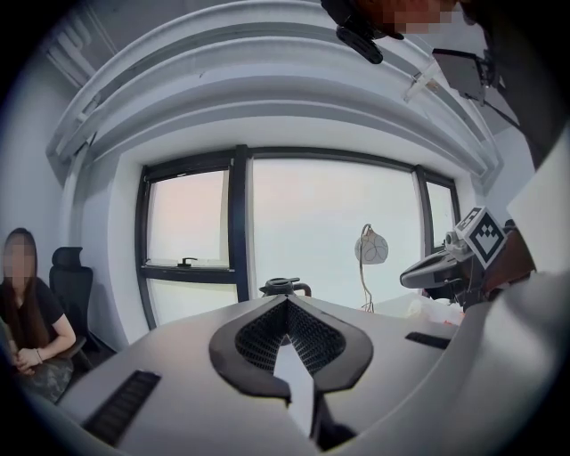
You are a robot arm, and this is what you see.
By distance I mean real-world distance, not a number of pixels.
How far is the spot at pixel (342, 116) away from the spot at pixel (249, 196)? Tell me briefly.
I'd say 79.1 centimetres.

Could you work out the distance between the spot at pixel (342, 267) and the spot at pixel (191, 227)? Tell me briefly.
Around 113.1 centimetres.

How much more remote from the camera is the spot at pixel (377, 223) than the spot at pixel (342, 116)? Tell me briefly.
By about 30.2 centimetres.

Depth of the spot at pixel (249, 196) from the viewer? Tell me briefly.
Maybe 88.1 centimetres.

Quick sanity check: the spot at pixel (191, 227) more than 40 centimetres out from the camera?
Yes.

